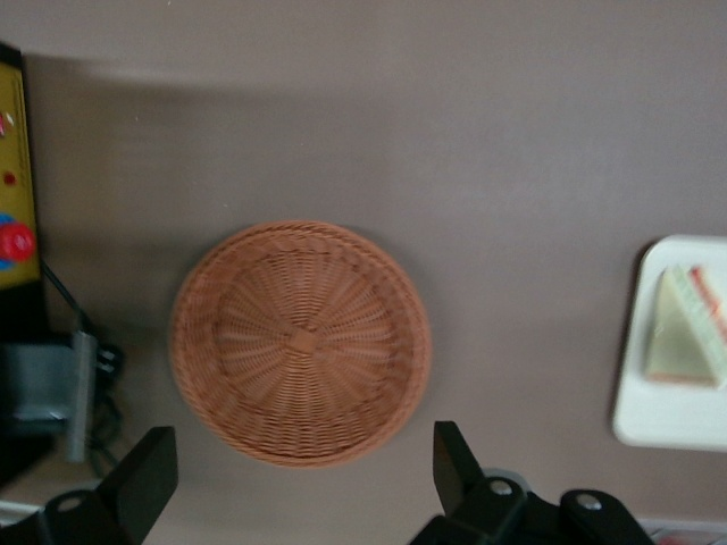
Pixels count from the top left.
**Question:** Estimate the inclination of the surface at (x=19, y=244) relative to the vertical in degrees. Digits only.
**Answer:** 13

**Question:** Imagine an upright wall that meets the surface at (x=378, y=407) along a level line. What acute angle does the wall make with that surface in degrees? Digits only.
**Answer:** 41

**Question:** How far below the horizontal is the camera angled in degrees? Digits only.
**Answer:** 80

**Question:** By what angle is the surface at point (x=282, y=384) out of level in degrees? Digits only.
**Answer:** 0

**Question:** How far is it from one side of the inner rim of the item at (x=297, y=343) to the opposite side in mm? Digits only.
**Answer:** 276

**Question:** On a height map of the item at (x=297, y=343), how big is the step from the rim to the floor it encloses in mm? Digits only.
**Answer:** 43

